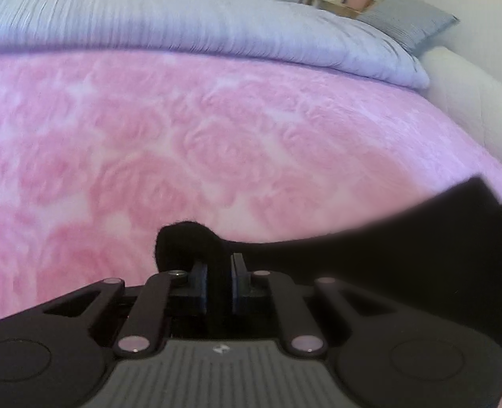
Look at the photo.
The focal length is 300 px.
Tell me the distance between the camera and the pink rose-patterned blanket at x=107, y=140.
The pink rose-patterned blanket at x=107, y=140 is at a depth of 12.7 in.

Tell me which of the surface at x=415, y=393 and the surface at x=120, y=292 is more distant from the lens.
Given the surface at x=415, y=393 and the surface at x=120, y=292, the farther one from the lens is the surface at x=120, y=292.

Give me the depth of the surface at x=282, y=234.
The range from the camera to the surface at x=282, y=234 is 11.7 in.

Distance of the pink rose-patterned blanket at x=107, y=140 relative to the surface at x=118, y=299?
A straight line from the surface at x=118, y=299 to the pink rose-patterned blanket at x=107, y=140 would be 11.6 in long.

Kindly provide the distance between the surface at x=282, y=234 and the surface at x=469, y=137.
Measured in 3D, the distance from the surface at x=282, y=234 to the surface at x=469, y=137 is 43.1 in.

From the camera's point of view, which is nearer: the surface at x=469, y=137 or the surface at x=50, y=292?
Of the surface at x=469, y=137 and the surface at x=50, y=292, the camera is closer to the surface at x=50, y=292.

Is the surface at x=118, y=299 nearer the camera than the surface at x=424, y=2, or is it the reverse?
The surface at x=118, y=299 and the surface at x=424, y=2 differ in depth, and the closer of them is the surface at x=118, y=299.

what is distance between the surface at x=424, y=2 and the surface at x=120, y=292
The 3D distance between the surface at x=424, y=2 and the surface at x=120, y=292 comes to 64.9 in.

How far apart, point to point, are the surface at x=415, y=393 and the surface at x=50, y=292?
The distance separating the surface at x=415, y=393 and the surface at x=50, y=292 is roughly 8.8 in.

